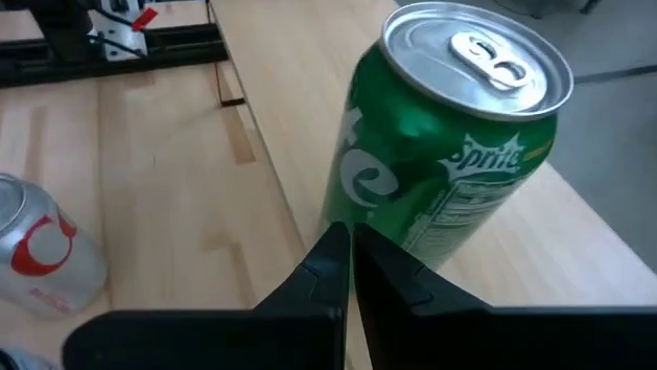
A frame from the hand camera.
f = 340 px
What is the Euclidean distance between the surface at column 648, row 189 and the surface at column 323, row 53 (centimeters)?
Approx. 204.0 centimetres.

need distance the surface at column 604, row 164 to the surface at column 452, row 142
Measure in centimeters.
Approx. 209.5 centimetres.

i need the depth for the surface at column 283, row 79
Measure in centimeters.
Approx. 26.8 centimetres.

